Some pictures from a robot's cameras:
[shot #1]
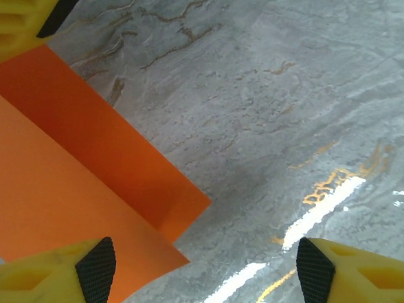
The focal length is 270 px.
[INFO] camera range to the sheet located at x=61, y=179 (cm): 14.1
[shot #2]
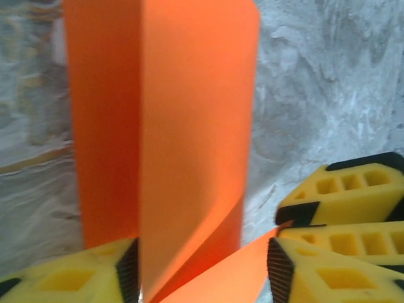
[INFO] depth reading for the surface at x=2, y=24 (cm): 6.5
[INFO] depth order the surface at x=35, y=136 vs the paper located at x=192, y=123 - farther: paper located at x=192, y=123
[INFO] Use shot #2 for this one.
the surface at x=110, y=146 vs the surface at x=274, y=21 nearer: surface at x=110, y=146
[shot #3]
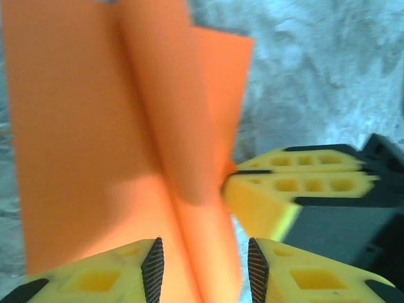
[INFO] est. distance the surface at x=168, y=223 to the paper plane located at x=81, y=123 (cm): 6.1
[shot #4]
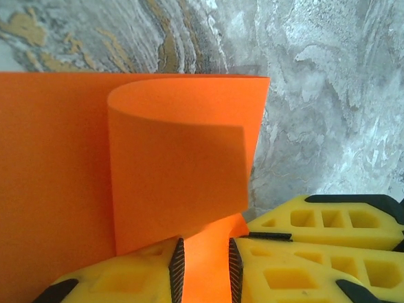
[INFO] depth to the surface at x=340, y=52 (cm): 14.6
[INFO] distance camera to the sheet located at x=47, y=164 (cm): 5.2
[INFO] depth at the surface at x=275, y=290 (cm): 5.8
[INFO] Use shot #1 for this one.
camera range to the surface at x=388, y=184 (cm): 13.9
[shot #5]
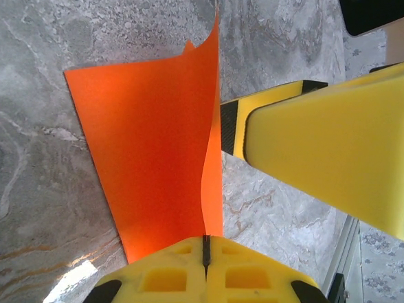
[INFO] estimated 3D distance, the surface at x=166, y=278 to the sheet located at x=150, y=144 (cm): 6.2
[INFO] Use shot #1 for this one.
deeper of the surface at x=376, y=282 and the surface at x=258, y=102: surface at x=258, y=102
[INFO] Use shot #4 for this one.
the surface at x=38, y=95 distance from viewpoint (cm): 4.7
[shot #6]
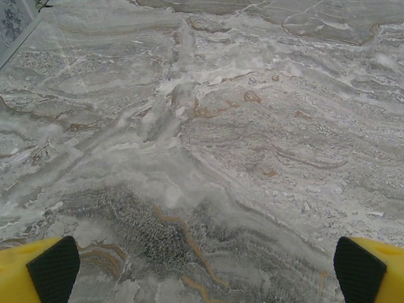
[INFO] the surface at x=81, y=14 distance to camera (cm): 31.9
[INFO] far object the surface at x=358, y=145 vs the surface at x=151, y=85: surface at x=151, y=85
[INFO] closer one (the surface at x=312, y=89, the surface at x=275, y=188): surface at x=275, y=188
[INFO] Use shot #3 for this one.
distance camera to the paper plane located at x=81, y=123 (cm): 8.0
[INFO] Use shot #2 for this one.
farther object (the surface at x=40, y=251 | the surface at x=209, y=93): surface at x=209, y=93
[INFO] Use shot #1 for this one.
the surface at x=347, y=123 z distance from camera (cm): 14.0
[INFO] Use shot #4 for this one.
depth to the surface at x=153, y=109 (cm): 6.5
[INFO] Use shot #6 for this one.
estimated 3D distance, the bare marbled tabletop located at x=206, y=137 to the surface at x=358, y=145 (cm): 11.1
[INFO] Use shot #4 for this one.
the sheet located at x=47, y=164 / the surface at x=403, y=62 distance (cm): 32.9
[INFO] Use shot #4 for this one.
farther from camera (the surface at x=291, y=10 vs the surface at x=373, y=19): surface at x=373, y=19
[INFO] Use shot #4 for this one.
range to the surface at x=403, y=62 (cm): 26.7
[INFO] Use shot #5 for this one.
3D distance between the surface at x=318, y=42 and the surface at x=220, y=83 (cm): 24.5
